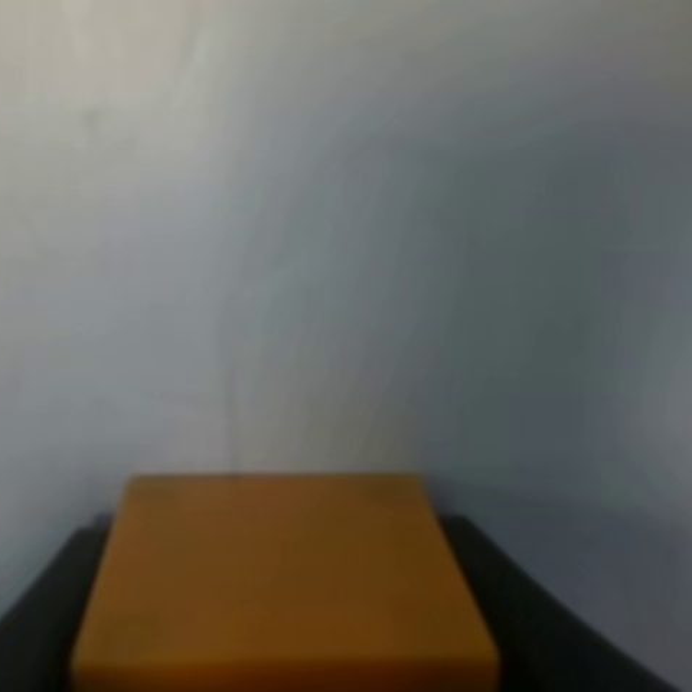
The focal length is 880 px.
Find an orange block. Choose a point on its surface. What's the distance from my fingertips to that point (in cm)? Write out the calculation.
Where the fingertips would meet: pixel (253, 565), depth ~ 12.0 cm
Orange block: pixel (240, 583), depth ~ 10.6 cm
Forward = object depth - fingertip depth = 10.6 - 12.0 = -1.4 cm
Right of the fingertips ~ -0.2 cm
Down from the fingertips ~ -0.1 cm
Straight-line distance = sqrt(forward**2 + right**2 + down**2) = sqrt((-1.4)**2 + (-0.2)**2 + (-0.1)**2) = 1.4 cm
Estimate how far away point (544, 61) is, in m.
0.11
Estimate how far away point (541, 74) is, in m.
0.11
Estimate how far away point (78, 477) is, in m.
0.12
